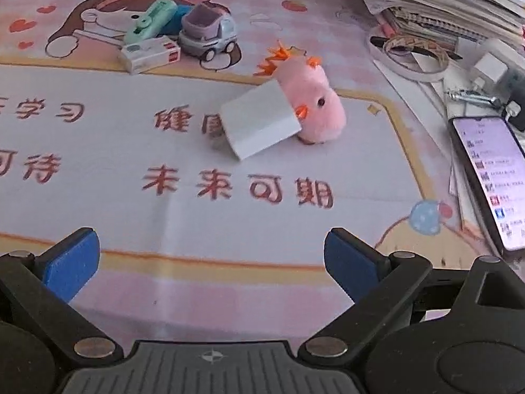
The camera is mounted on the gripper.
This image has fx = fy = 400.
1. The phone near 518,218 needs to end up where the white block near 257,120 is; how far left/right, up/down and forward/back should it go by the camera's axes? Report lengths in cm.
22.2 cm to the left, then 7.8 cm up, then 2.4 cm forward
2. Is the width of the white block near 257,120 too great for fingers that open to 8 cm? Yes or no?
No
